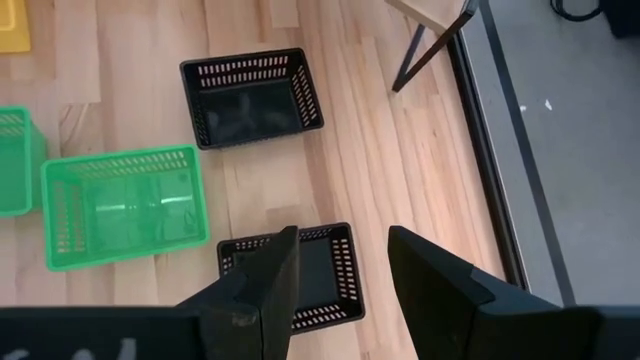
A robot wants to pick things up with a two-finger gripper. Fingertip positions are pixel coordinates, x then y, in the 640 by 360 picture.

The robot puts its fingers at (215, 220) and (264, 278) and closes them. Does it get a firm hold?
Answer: No

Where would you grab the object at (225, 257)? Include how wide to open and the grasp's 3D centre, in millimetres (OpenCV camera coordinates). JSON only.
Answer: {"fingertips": [[235, 229], [241, 256]], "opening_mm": 32, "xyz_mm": [-91, 71, 380]}

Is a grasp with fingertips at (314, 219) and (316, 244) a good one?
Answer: Yes

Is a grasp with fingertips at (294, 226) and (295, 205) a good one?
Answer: No

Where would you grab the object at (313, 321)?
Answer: [[326, 261], [365, 265]]

